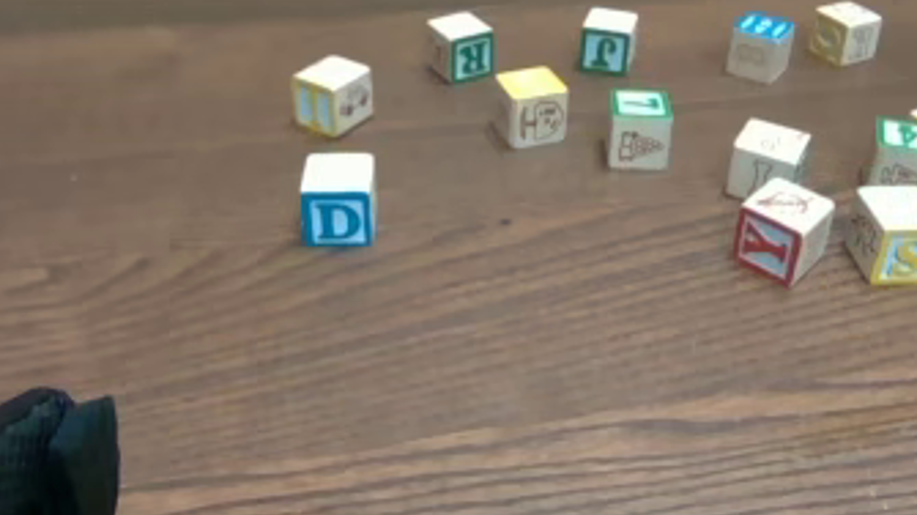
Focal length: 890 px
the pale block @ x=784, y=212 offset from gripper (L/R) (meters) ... right 0.11
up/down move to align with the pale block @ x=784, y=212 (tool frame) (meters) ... down 0.12
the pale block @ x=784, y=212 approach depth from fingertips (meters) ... 0.25
